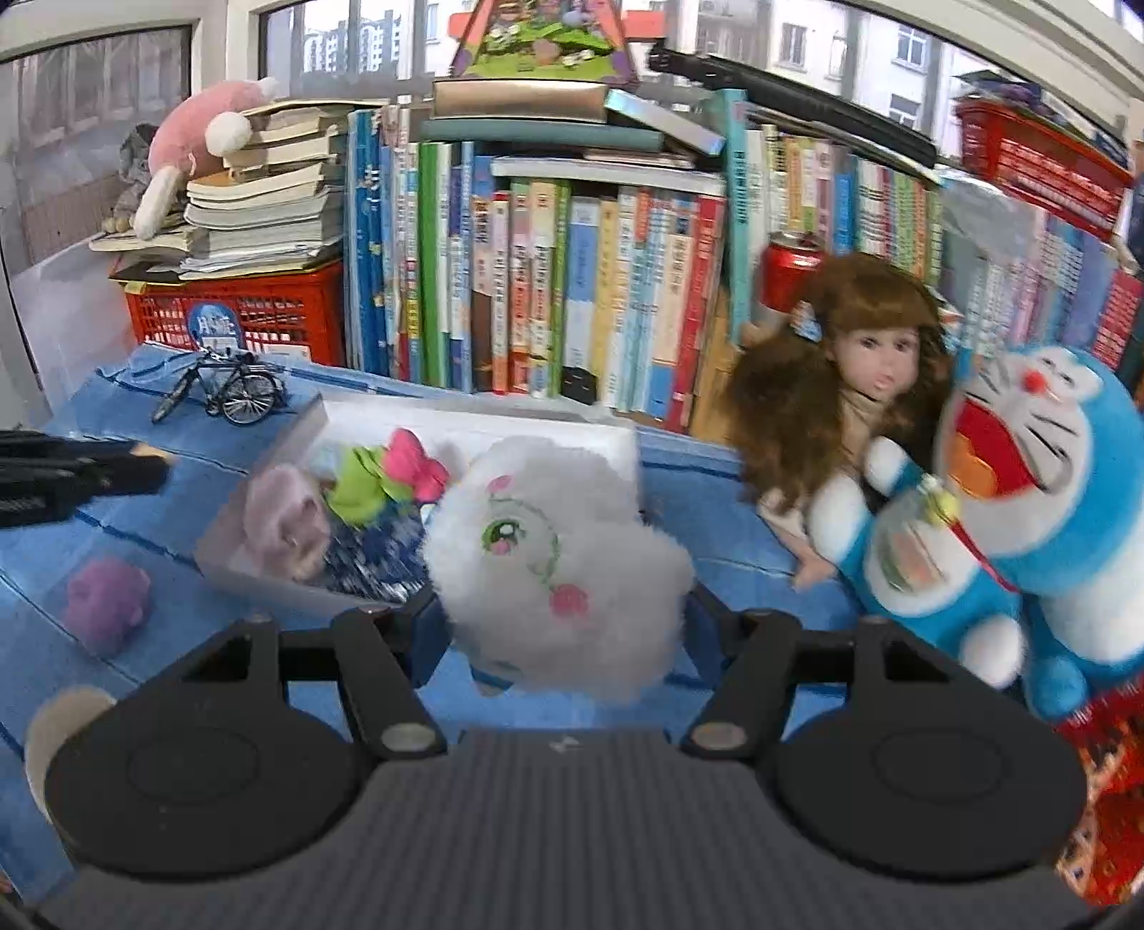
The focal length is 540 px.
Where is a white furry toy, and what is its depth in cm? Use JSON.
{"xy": [554, 586], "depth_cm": 11.5}
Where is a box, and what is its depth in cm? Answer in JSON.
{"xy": [455, 428], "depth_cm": 46.9}
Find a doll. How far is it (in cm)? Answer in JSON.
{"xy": [856, 369], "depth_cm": 34.2}
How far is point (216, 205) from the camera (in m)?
0.42
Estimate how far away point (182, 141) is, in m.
0.39
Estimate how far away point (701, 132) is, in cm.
37.4
